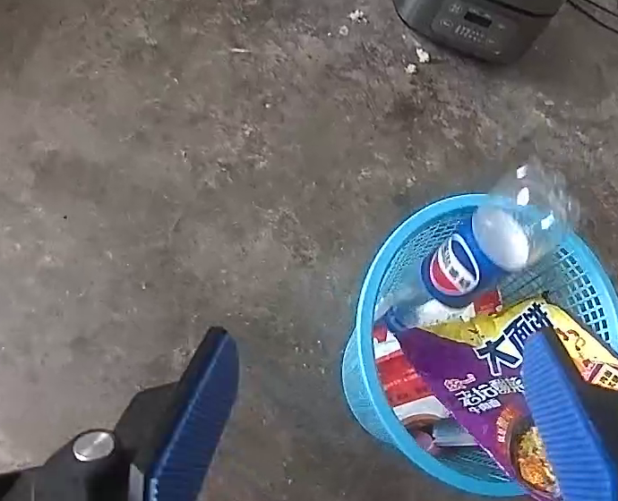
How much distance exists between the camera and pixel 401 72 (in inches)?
29.48

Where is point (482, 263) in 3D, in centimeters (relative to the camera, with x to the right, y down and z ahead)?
(14.3, 1.2, 44.1)

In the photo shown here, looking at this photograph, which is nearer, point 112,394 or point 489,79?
point 112,394

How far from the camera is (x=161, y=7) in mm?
712

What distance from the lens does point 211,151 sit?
649 mm

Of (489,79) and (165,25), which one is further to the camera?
(489,79)

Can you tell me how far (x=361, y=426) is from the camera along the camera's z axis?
57.3cm

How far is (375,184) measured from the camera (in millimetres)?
676

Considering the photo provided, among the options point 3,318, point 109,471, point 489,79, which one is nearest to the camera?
point 109,471

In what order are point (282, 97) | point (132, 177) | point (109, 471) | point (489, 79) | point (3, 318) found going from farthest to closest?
1. point (489, 79)
2. point (282, 97)
3. point (132, 177)
4. point (3, 318)
5. point (109, 471)

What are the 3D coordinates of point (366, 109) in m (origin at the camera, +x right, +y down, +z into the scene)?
(0.075, -0.187, 0.714)

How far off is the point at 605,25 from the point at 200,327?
93.7 cm

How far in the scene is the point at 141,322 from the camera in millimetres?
568

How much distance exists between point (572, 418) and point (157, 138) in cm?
62.0

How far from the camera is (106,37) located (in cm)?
67.9

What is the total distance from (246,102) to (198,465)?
0.632m

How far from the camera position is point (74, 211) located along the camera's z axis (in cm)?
59.4

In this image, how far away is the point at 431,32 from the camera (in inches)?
29.10

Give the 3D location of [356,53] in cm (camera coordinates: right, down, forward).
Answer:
(6.3, -27.9, 74.5)

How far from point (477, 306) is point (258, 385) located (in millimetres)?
244

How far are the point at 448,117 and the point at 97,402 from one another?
1.893 feet

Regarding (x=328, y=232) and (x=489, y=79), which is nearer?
(x=328, y=232)

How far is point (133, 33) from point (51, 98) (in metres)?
0.146
